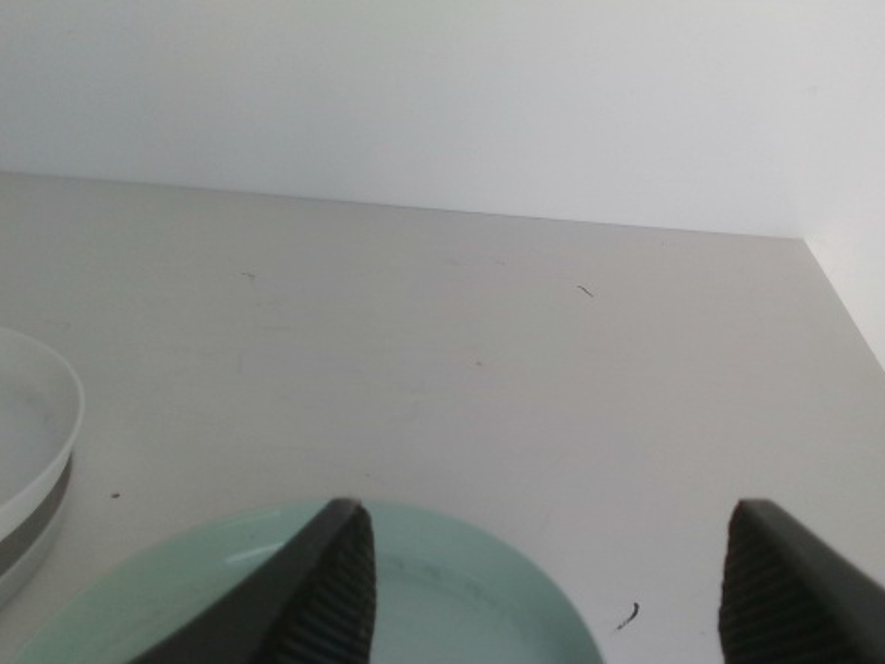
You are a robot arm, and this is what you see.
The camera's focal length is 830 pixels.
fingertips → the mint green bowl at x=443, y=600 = 205 millimeters
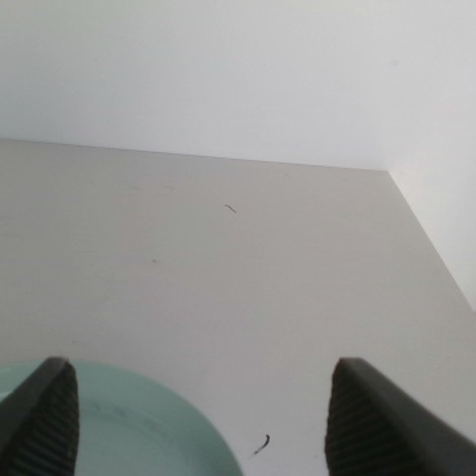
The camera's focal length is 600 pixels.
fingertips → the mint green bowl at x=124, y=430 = 206 millimeters
